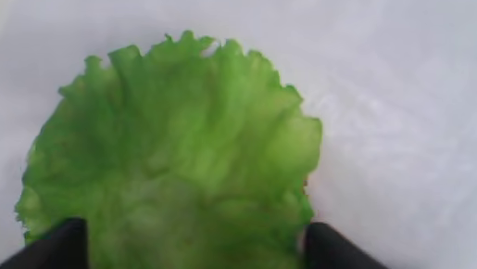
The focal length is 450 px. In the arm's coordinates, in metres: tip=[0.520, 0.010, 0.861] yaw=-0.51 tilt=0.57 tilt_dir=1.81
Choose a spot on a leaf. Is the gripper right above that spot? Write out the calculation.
Leaf: pixel (172, 185)
Going straight down, the gripper lands at: (228, 232)
Error right in the image ≈ -0.019 m
Error up in the image ≈ 0.014 m
Image right, in the arm's axes = (cos(yaw), sin(yaw)) = (cos(-0.51), sin(-0.51)) = (0.873, -0.488)
Image up, in the arm's axes = (-sin(yaw), cos(yaw)) = (0.488, 0.873)
Move = error right * image right + error up * image up = -0.019 * (0.873, -0.488) + 0.014 * (0.488, 0.873) = (-0.010, 0.021) m
New position = tip + move = (0.520, 0.010) + (-0.010, 0.021) = (0.510, 0.031) m
Distance to move = sqrt((-0.010)^2 + 0.021^2) = 0.023 m
Lined up (within 0.02 m)? 0.023 >= 0.02, so no
